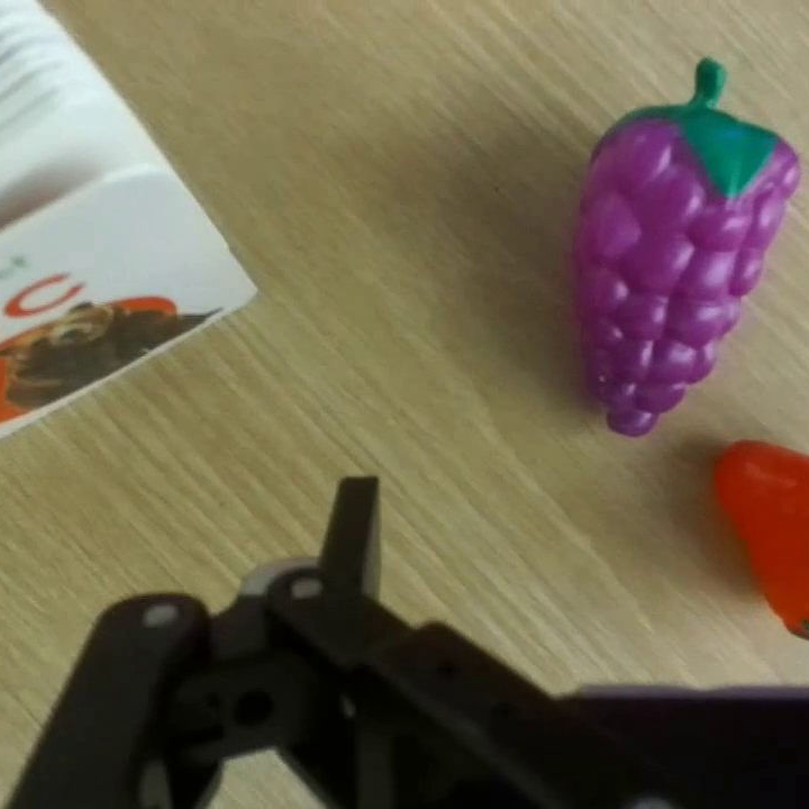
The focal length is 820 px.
What size is the purple grape-cluster toy @ (691, 183) along its longest edge?
About 7.0 cm.
Can I get the width of the purple grape-cluster toy @ (691, 183)?
About 4.3 cm.
i need the depth for the purple grape-cluster toy @ (691, 183)
About 17.6 cm.
How far do you reckon the orange-red strawberry-shaped toy @ (775, 481) is from the purple grape-cluster toy @ (691, 183)?
About 7.6 cm.
